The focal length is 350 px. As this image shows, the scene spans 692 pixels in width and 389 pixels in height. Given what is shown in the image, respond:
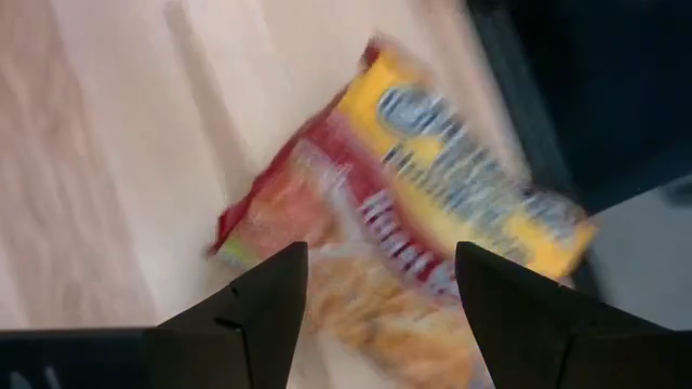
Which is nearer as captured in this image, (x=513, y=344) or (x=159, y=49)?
(x=513, y=344)

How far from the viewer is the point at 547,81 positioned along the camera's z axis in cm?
19.6

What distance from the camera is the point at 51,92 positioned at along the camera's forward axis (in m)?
0.156

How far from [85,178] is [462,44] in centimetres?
19.9

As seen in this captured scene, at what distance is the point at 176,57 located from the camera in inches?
6.58

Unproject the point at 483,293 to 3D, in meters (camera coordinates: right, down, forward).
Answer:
(0.034, 0.024, 0.088)

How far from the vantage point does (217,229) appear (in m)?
0.152

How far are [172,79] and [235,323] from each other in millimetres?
147

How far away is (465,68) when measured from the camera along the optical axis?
0.192 m

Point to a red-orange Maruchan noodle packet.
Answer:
[411, 226]

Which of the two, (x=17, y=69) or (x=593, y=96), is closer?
(x=17, y=69)

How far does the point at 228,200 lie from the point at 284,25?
0.307ft

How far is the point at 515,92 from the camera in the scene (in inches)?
7.62

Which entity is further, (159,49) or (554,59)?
(554,59)

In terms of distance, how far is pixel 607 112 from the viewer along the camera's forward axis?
0.201m

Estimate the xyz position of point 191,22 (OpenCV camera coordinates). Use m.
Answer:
(-0.077, -0.086, 0.171)

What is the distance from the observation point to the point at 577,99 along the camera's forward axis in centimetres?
19.9

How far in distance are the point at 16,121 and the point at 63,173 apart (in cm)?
3.0
